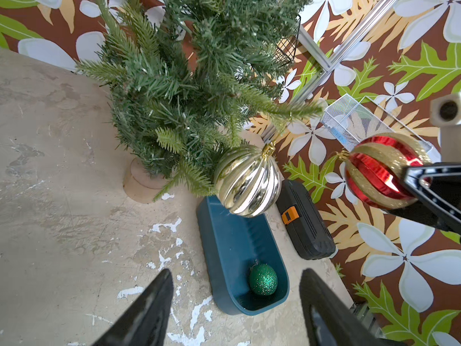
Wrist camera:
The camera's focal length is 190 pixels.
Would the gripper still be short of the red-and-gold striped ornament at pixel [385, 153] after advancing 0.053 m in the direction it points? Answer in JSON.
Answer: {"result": true}
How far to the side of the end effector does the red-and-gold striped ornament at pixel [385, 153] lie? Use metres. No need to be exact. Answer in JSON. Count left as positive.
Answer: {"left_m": -0.14}
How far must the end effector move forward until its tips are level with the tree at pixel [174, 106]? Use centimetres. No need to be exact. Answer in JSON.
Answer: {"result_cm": 15}
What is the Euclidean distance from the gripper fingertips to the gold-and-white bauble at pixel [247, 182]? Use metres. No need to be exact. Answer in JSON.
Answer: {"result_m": 0.10}
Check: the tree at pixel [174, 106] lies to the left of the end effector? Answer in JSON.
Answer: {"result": true}
